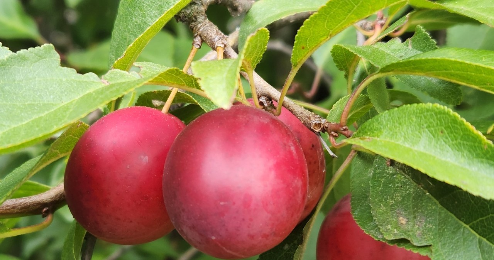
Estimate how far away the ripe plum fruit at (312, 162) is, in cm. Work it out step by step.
Endpoints: (282, 106), (305, 217)
Real size ≈ 2.7 cm
Size in pixels = √((305 − 282)² + (217 − 106)²) = 113 px
Focal length ≈ 1230 px
Distance from the camera = focal length × real size / size in pixels = 1230 × 2.7 / 113 = 29.4 cm
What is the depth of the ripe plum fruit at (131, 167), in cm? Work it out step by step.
Endpoints: (124, 108), (124, 245)
Real size ≈ 3.1 cm
Size in pixels = 245 − 108 = 137 px
Distance from the camera = focal length × real size / size in pixels = 1230 × 3.1 / 137 = 27.8 cm
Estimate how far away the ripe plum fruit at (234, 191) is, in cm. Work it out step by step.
Endpoints: (234, 105), (234, 259)
Real size ≈ 3.2 cm
Size in pixels = 259 − 105 = 154 px
Distance from the camera = focal length × real size / size in pixels = 1230 × 3.2 / 154 = 25.6 cm
